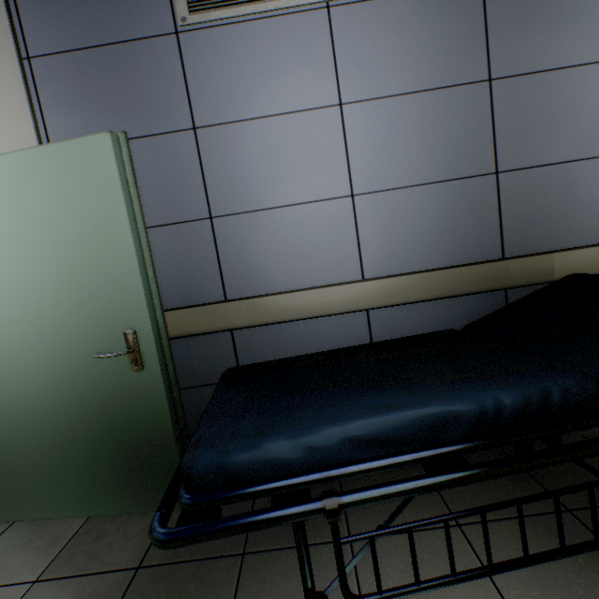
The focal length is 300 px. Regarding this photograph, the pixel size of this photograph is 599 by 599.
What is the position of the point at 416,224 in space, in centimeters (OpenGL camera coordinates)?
(67, 43, -171)

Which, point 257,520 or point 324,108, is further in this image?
point 324,108

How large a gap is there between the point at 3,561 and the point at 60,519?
0.86 ft

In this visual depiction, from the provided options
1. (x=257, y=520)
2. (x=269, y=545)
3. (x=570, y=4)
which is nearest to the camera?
(x=257, y=520)

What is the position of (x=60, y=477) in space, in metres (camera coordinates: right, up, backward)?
(-1.37, -1.02, -1.72)

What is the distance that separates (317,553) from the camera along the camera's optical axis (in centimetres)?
134

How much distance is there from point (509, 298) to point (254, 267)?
1.51 metres

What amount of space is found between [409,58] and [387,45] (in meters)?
0.14

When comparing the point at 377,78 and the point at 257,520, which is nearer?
the point at 257,520

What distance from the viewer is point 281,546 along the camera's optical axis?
55.3 inches

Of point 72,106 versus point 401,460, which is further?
point 72,106

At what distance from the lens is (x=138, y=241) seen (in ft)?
5.03

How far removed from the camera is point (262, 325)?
173 cm

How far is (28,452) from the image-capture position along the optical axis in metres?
1.72

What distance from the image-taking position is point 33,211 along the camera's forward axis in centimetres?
153

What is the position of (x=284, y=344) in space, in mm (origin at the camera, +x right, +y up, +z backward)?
(-87, -272, -1796)

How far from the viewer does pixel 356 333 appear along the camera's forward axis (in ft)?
5.86

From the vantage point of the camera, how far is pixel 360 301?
1.71m

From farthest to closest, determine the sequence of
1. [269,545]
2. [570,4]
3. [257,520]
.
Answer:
[570,4], [269,545], [257,520]

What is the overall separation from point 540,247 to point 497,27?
3.94 ft

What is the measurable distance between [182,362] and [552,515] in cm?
200

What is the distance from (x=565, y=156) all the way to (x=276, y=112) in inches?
63.9

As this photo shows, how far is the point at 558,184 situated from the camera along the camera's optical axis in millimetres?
1684
